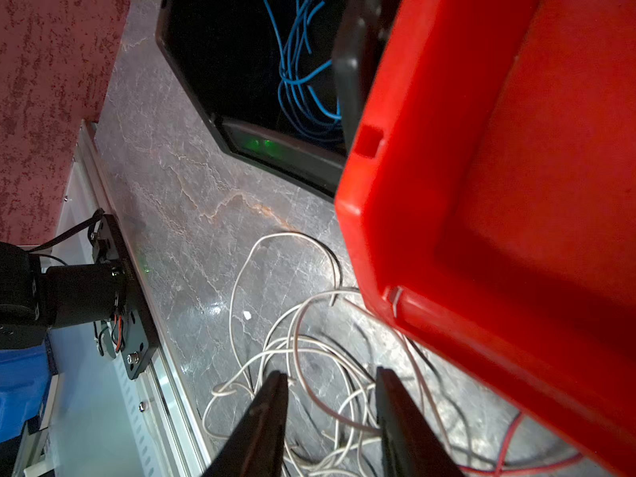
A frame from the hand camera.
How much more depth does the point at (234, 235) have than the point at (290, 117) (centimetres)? That's about 5.3 centimetres.
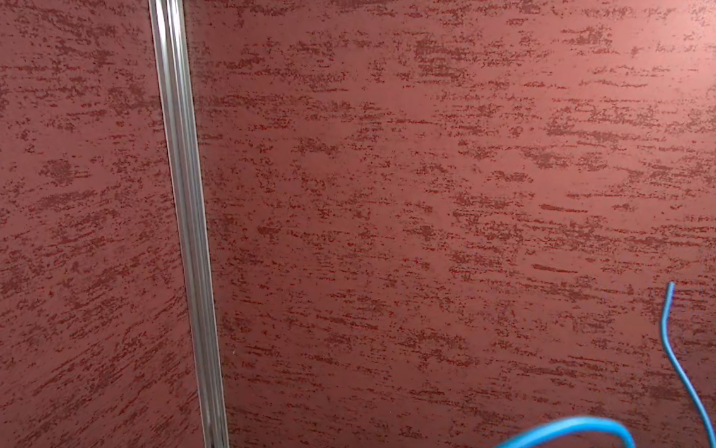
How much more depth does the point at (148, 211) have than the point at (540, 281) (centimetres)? That's about 10.0 centimetres.
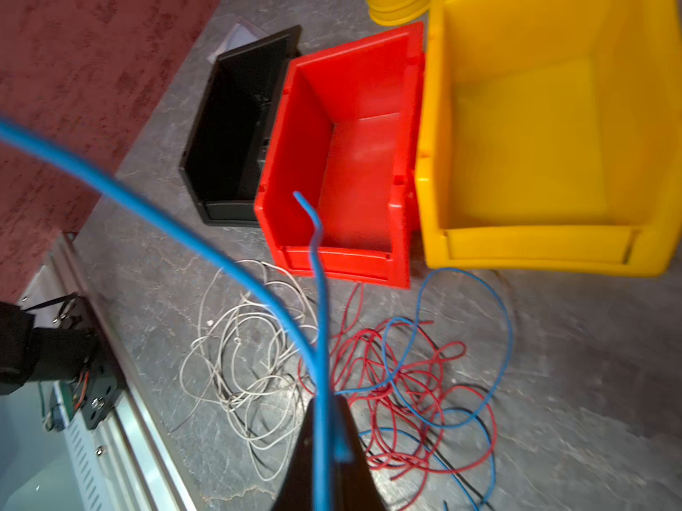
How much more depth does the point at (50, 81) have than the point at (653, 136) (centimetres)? That's about 30.1 centimetres.
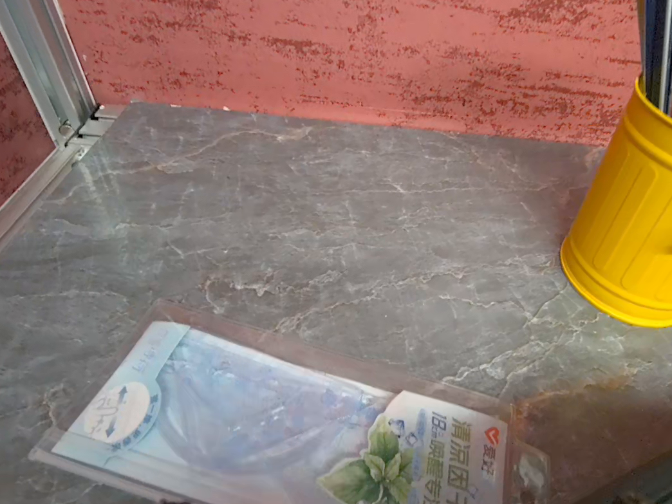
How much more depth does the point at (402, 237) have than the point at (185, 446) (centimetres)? That's about 10.1 centimetres.
